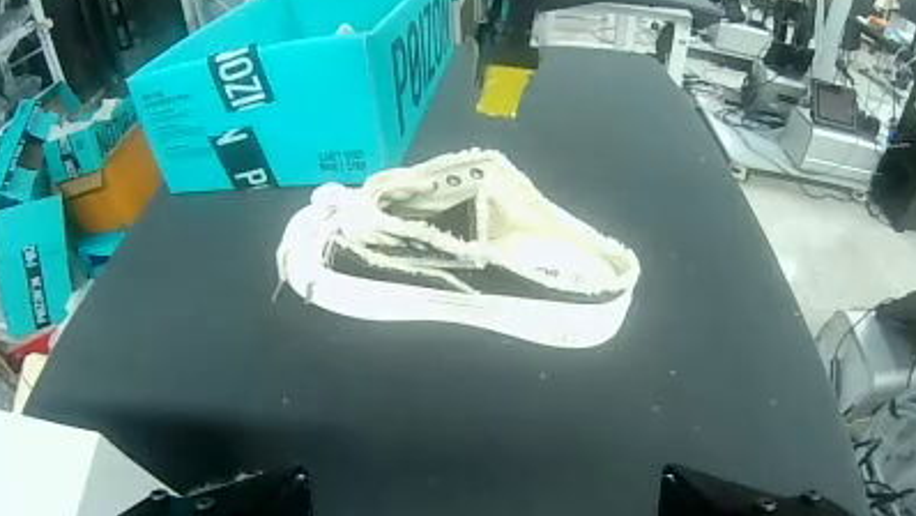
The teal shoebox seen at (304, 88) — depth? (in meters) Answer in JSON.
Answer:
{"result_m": 0.389}
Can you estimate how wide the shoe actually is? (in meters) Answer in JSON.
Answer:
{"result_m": 0.118}
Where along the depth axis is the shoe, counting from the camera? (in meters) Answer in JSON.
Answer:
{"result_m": 0.332}
